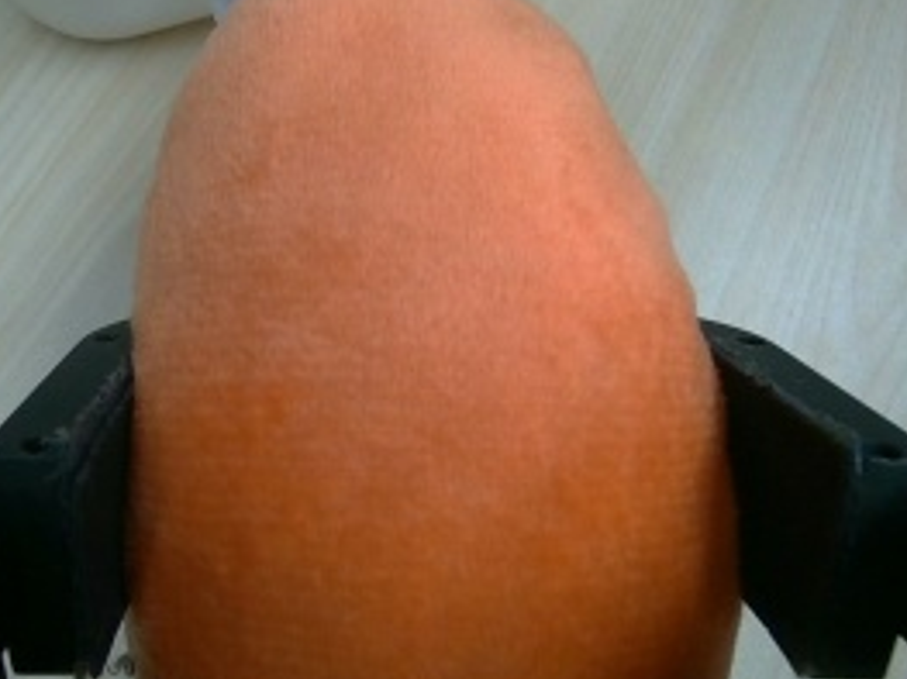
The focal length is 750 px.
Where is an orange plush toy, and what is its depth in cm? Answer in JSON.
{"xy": [436, 549], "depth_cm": 6.5}
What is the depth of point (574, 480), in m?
0.068
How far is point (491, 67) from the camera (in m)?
0.082
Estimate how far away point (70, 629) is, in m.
0.068
